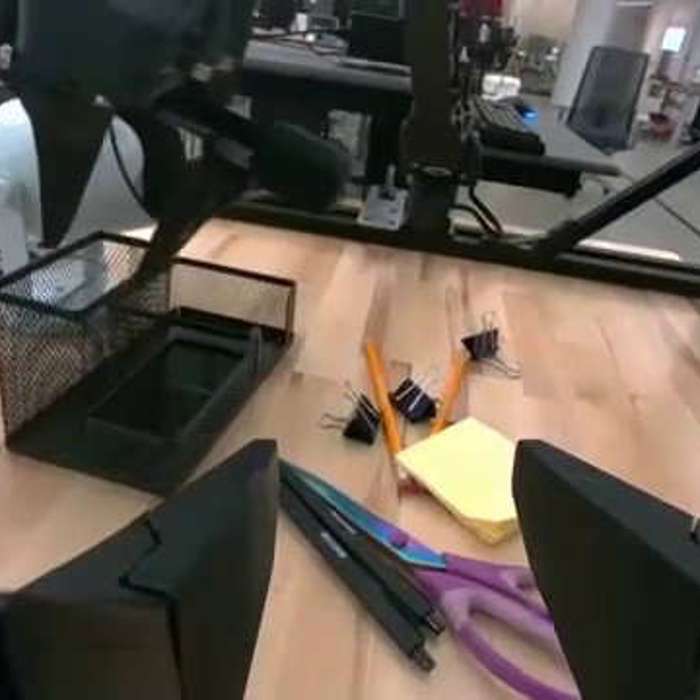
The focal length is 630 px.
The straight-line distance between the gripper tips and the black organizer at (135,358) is 36 cm.
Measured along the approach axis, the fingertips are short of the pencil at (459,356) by 38 cm.
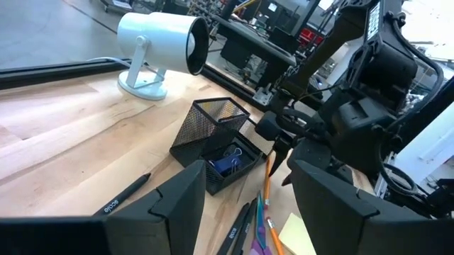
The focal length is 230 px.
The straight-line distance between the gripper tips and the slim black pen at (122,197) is 21 cm.
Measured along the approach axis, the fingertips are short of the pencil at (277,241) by 15 cm.
